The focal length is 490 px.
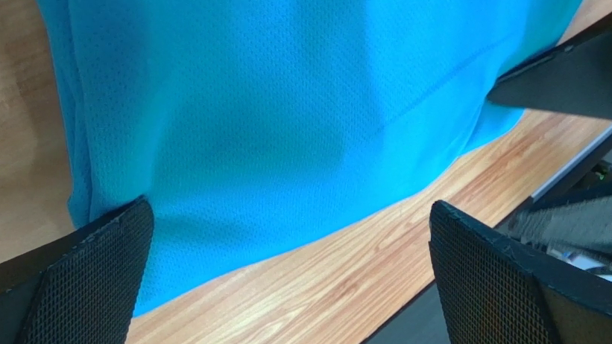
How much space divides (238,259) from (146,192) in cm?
5.0

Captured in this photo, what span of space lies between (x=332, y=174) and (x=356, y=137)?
0.017 m

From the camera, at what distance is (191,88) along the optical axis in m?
0.134

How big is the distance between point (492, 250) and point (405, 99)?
98 mm

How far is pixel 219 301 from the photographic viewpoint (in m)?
0.202

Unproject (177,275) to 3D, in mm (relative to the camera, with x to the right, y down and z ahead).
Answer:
(-43, 35, 163)

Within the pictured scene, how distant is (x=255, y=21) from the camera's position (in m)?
0.135

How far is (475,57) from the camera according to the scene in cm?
21.4

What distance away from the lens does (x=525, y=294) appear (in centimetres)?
9.0

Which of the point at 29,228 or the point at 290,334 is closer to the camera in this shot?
the point at 29,228

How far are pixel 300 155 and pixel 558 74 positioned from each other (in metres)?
0.151

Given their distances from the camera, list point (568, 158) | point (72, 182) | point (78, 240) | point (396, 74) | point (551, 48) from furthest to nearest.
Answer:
point (568, 158) → point (551, 48) → point (396, 74) → point (72, 182) → point (78, 240)

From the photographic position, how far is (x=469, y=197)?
0.311 meters

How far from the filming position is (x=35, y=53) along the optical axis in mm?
115

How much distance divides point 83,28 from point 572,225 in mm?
170

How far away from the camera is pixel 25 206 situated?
131 millimetres

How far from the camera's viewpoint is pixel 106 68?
11.6 cm

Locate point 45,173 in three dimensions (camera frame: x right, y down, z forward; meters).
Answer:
(-0.072, 0.000, 0.130)

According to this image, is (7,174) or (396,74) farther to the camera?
(396,74)

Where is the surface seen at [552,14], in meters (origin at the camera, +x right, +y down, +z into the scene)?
(0.121, -0.078, 0.238)

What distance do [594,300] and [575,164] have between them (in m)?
0.379

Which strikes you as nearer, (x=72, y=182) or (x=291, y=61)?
(x=72, y=182)

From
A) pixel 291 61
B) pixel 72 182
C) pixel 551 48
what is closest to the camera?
pixel 72 182
